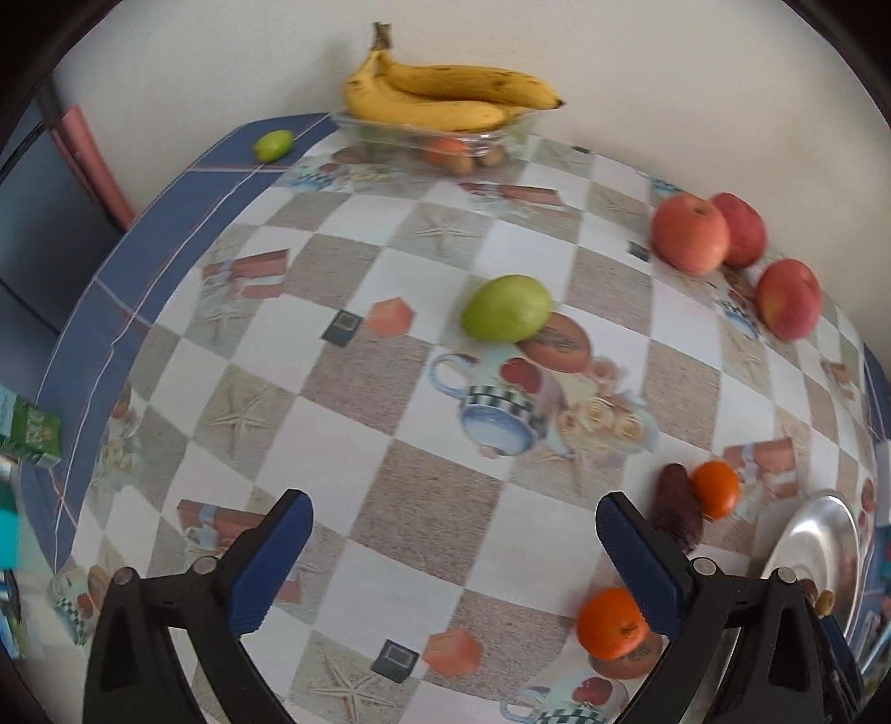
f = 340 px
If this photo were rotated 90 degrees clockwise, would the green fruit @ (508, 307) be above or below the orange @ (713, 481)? above
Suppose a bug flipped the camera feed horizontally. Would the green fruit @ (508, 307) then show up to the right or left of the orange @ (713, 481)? right
